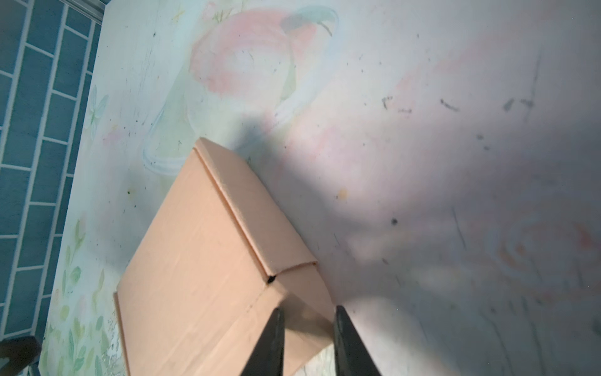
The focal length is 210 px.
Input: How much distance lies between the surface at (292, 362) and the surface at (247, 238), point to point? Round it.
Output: Approximately 6 cm.
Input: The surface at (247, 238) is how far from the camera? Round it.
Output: Approximately 11 cm.
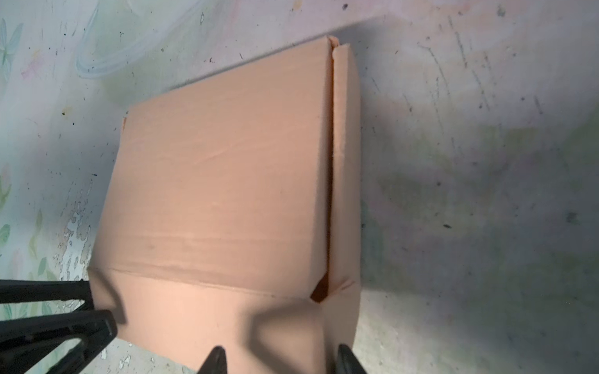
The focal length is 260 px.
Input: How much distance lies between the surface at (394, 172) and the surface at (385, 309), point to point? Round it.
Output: Approximately 7 cm.
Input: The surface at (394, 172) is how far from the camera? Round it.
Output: Approximately 14 cm.
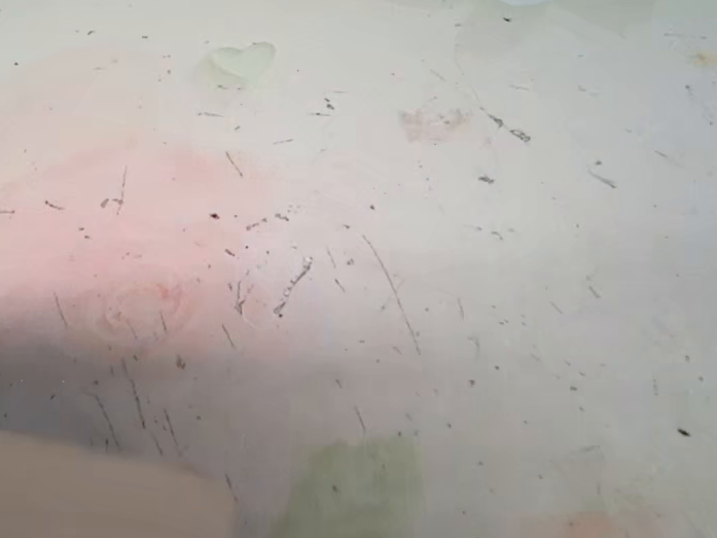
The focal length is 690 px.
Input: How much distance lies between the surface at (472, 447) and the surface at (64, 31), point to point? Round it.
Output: Approximately 30 cm.
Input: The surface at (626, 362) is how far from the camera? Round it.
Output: Approximately 25 cm.
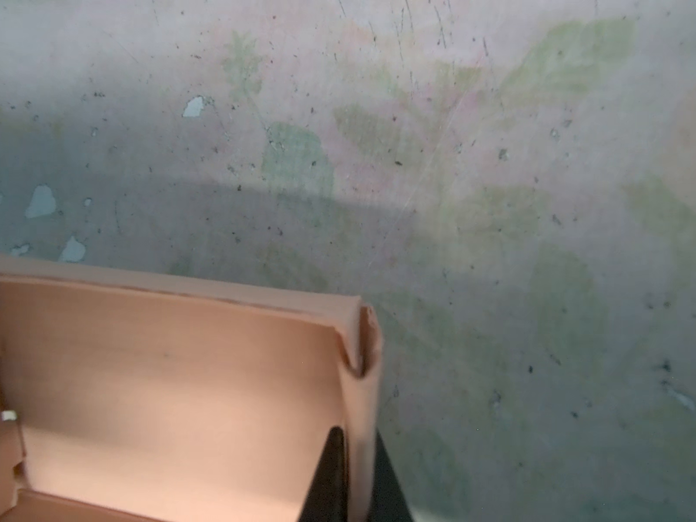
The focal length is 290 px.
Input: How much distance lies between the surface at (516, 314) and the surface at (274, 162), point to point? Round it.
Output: Approximately 12 cm.
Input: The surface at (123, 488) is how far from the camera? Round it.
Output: Approximately 12 cm.
